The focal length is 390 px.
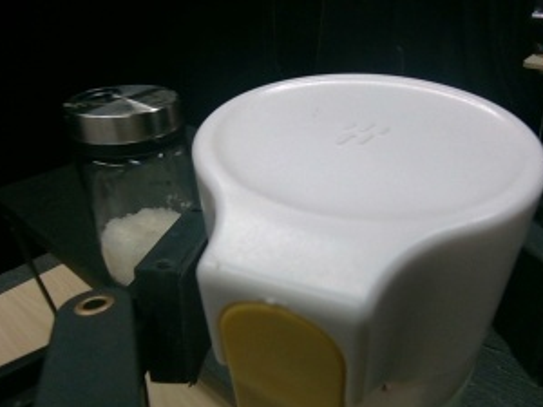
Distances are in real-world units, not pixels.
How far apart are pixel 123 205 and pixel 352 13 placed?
5.575ft

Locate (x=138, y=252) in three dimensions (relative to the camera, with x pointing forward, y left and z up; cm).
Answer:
(20.2, 6.5, -2.4)

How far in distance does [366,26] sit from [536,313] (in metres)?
1.853

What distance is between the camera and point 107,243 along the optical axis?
0.203m

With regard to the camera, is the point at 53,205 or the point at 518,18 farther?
the point at 518,18

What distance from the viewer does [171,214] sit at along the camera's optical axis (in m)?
0.200

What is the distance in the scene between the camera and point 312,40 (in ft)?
5.365

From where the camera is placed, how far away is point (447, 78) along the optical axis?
2.065 metres

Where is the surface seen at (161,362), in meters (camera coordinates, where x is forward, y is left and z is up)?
(0.076, 0.020, -0.030)

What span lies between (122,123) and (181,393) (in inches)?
11.56

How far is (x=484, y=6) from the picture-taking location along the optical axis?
1.842 meters

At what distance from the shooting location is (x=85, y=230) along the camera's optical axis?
27.2 cm

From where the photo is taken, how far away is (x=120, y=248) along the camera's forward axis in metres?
0.202

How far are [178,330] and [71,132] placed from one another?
0.451 feet

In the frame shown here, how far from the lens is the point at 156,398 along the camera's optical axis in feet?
1.228

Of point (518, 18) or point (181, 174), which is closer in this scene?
point (181, 174)

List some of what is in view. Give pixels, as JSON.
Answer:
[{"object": "white-capped container", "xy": [364, 227]}]

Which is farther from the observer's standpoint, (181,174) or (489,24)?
(489,24)
